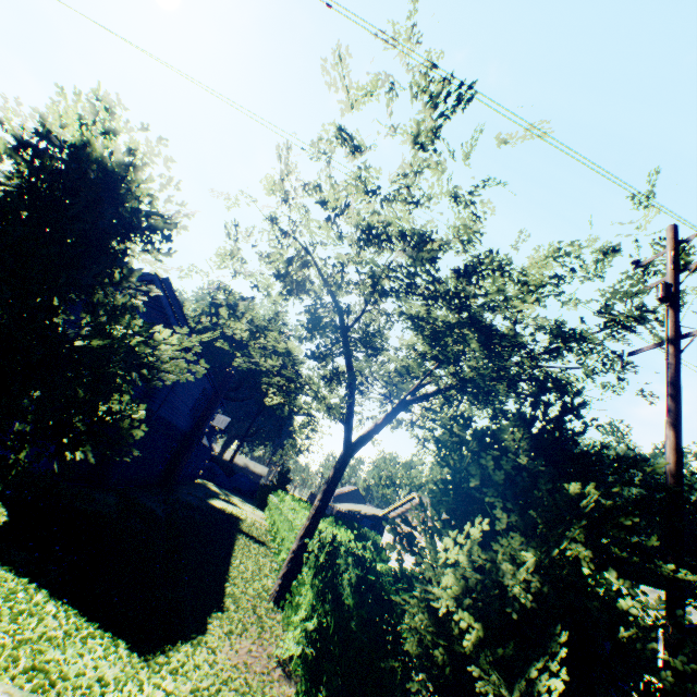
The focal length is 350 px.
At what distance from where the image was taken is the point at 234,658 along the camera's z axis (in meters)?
7.88

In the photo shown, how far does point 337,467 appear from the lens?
12453 mm

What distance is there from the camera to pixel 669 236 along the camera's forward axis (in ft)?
26.0

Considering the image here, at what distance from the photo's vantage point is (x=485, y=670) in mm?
3551

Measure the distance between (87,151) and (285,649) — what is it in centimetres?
1055

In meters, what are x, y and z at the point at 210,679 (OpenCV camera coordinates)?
(-2.74, 6.58, 6.93)

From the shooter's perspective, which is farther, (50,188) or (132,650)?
(132,650)

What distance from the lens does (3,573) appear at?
7.21m

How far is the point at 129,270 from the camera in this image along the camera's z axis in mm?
5059

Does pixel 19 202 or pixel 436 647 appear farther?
pixel 436 647

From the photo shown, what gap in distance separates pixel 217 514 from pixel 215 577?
39.1ft

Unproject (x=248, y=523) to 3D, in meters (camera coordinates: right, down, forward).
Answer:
(-6.53, 11.45, 22.83)

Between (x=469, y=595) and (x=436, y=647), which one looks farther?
(x=436, y=647)

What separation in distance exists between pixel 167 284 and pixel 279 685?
15.8 m

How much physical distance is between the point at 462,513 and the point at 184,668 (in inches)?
255

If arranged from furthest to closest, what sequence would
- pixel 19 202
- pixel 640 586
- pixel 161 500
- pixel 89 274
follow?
pixel 640 586 > pixel 161 500 > pixel 89 274 > pixel 19 202

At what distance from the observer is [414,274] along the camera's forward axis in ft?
24.7

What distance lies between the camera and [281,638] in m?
9.02

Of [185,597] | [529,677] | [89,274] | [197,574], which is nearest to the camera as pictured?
[529,677]

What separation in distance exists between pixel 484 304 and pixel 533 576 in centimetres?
748

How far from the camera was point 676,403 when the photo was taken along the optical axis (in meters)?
6.17

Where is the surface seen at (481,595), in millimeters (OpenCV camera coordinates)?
(1429, 2642, 3732)

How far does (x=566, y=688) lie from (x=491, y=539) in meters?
1.38
